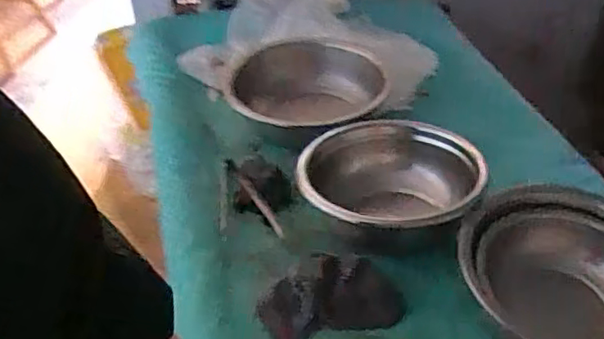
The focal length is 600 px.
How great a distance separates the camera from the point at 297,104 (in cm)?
148.7

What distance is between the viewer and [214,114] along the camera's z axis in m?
1.493

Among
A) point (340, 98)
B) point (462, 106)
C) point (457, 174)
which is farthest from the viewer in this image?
point (462, 106)

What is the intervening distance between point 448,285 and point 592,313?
23.9cm

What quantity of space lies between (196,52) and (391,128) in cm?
73.4

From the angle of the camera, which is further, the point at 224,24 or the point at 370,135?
the point at 224,24

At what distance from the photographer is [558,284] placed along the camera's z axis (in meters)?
0.932

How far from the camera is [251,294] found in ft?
3.171

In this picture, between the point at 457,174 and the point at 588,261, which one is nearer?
the point at 588,261

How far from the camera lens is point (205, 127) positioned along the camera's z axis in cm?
145.3

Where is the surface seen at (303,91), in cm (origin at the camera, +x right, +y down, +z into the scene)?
(0.6, -19.0, 147.4)

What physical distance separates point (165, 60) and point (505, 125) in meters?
0.941

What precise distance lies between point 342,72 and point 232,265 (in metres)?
0.611

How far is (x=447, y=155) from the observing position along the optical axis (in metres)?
1.127

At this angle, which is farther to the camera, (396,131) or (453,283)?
(396,131)

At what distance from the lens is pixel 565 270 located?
93.6cm

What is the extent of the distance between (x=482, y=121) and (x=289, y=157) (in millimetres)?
660

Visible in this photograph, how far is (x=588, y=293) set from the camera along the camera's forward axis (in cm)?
90.3

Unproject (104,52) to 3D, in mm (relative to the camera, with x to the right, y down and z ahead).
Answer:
(-746, -449, 2433)

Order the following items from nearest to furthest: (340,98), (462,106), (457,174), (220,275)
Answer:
(220,275)
(457,174)
(340,98)
(462,106)

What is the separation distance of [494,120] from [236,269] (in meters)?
0.921

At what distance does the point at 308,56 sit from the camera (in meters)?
1.467

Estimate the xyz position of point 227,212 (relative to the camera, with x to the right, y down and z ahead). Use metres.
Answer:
(-0.138, 0.082, 1.167)
